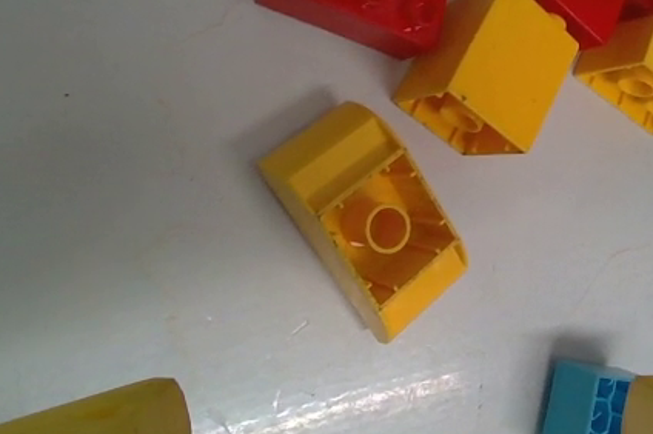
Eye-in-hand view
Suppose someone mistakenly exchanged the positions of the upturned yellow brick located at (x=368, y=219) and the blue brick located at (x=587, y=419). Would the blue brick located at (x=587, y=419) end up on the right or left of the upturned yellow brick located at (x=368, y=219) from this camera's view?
left
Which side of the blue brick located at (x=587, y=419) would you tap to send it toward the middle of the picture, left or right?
right
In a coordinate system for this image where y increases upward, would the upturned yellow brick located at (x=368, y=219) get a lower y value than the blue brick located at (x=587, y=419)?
no
